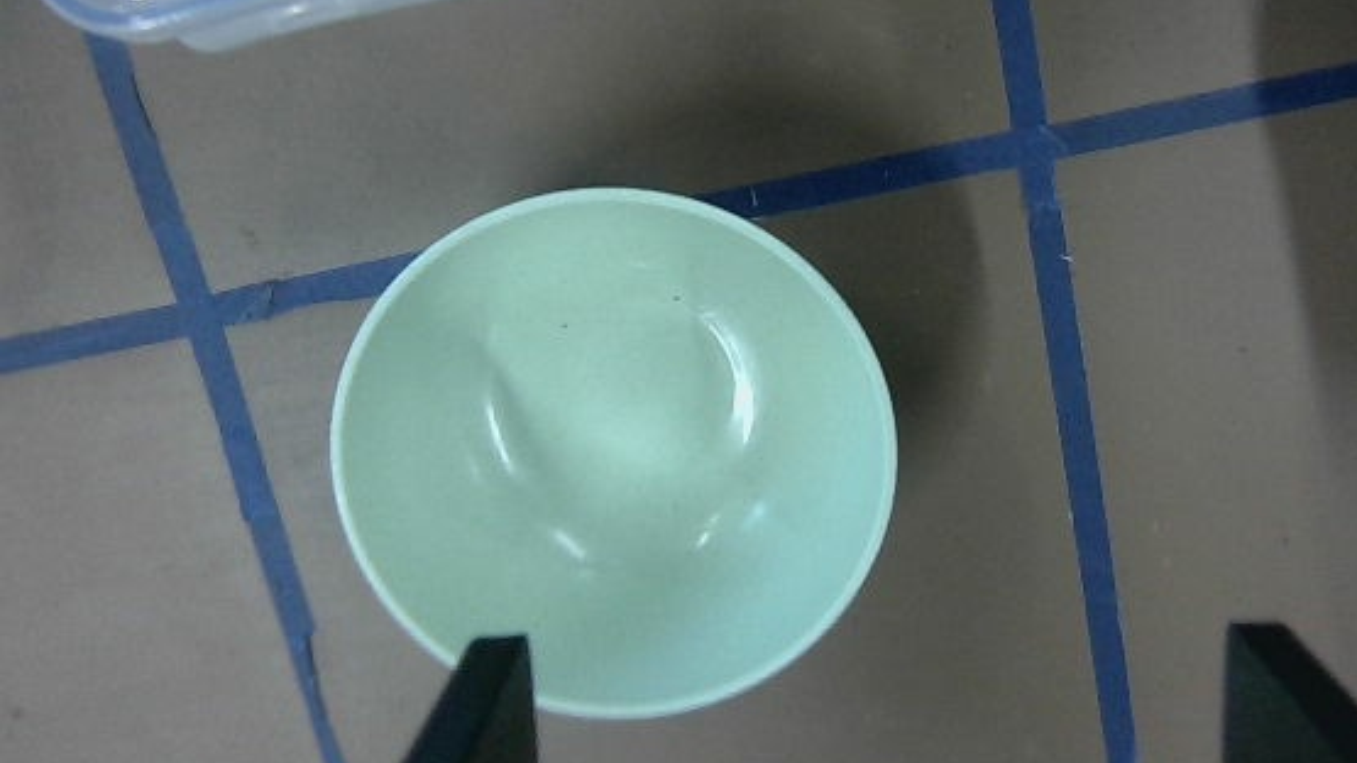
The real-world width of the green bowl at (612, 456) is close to 13.4 centimetres.
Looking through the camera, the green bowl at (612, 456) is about 32.9 centimetres away.
